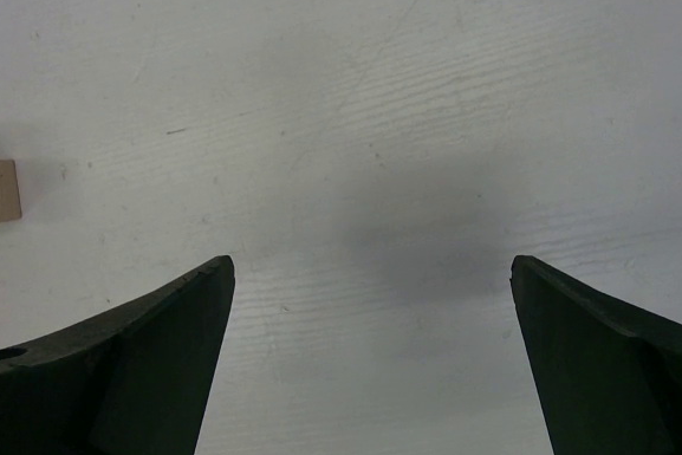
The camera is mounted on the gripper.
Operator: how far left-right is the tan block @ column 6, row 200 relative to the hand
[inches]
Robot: 7.0 in left
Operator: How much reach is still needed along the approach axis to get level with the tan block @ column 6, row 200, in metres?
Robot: 0.059 m
